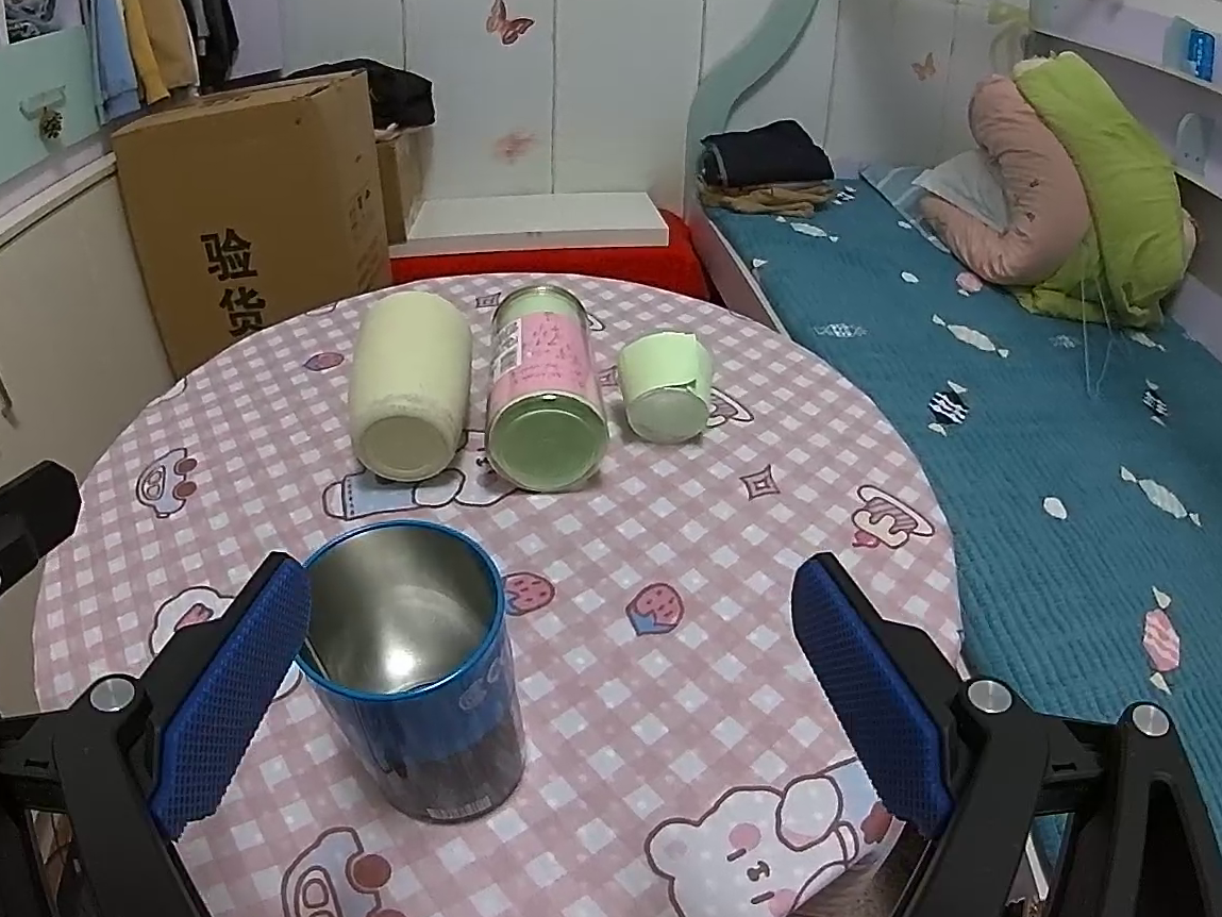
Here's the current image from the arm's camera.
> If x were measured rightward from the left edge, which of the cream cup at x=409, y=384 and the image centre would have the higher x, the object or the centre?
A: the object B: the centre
B
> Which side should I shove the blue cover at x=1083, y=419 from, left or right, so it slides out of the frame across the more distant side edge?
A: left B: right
B
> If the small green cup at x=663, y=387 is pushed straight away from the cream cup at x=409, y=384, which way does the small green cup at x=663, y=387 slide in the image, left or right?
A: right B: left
A
